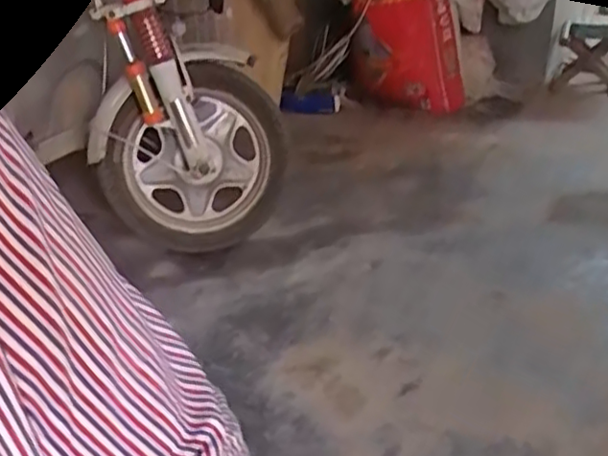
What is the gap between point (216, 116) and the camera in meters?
1.421

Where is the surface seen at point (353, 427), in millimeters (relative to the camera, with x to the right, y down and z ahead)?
(73, 294, 948)

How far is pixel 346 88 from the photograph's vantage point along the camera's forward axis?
2.467m

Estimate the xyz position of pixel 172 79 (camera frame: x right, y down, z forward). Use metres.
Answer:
(-0.269, -0.303, 1.317)

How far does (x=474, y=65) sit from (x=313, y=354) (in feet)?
6.714

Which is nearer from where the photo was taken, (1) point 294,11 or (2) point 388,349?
(2) point 388,349

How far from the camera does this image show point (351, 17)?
2.393 metres

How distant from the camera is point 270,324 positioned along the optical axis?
118.4 cm

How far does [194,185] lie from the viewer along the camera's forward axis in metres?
1.439

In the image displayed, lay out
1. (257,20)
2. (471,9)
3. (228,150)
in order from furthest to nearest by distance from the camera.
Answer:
1. (471,9)
2. (257,20)
3. (228,150)

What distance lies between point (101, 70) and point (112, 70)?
5.0 cm

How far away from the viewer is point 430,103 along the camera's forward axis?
251.8 centimetres

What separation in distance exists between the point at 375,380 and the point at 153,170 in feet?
2.265

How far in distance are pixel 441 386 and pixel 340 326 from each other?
237 millimetres

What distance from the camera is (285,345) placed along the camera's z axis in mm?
1121

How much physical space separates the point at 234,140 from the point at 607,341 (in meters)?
0.880

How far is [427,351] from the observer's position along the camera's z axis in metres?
1.087

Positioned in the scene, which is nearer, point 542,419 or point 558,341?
point 542,419

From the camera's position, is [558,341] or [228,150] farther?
[228,150]

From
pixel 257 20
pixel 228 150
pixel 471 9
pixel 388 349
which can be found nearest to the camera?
pixel 388 349

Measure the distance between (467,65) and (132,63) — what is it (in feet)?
6.162

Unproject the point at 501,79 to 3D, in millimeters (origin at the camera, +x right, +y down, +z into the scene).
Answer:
(784, -589, 2565)

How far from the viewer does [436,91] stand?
2448 millimetres
